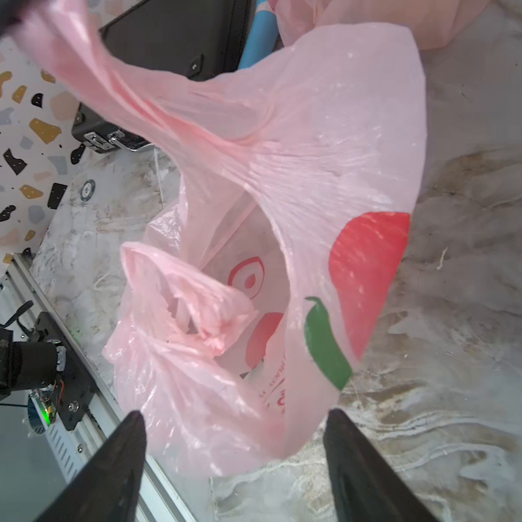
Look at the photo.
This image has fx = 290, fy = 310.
the black case @ (x=182, y=37) along-axis distance ahead of gripper: 0.398 m.
the plastic bag @ (x=261, y=169) along-axis distance ahead of gripper: 0.067 m.
lateral correction for the black case @ (x=182, y=37): Left.
TCP line-up move for the plastic bag @ (x=261, y=169): Right: 0.010 m and up: 0.064 m.
Up or down in image to aim the jaws at the black case @ (x=182, y=37): Up.
